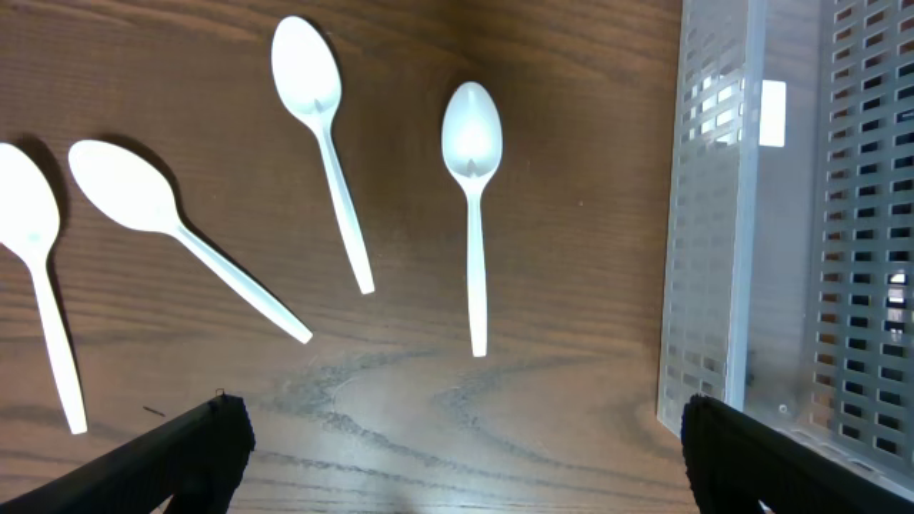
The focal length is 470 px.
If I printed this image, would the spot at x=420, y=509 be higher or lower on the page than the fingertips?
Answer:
Lower
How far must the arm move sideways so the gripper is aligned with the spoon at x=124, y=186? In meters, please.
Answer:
Left 0.196m
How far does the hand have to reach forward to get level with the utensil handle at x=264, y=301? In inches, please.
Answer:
6.7in
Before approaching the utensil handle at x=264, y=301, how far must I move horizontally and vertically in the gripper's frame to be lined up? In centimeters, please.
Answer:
Left 11.9cm and down 7.6cm
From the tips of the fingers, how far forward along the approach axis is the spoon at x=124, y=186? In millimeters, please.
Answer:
188mm
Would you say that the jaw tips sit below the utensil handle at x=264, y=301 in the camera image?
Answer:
Yes
